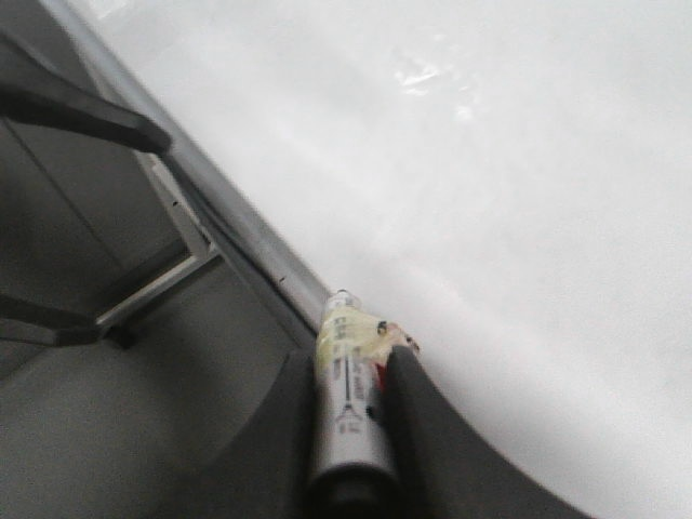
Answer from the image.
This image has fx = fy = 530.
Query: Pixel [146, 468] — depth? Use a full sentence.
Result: The range from the camera to pixel [146, 468] is 42.7 inches.
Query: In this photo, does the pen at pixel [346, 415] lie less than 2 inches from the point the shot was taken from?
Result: Nope.
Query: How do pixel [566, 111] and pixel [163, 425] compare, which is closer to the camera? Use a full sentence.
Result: Checking pixel [566, 111] against pixel [163, 425], the one with less depth is pixel [566, 111].
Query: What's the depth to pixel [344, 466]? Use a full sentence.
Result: In this image, the depth of pixel [344, 466] is roughly 3.3 inches.
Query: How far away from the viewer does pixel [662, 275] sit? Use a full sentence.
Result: The scene depth at pixel [662, 275] is 7.6 inches.
